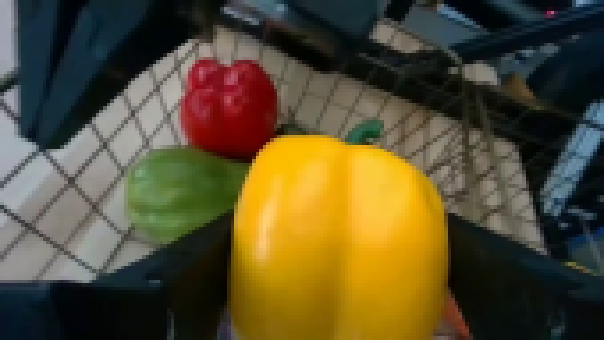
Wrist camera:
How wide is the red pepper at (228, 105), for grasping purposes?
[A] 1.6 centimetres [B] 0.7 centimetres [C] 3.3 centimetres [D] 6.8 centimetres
D
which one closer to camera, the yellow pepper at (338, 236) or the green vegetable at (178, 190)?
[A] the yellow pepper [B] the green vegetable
A
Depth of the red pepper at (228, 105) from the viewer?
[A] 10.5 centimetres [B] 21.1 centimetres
B
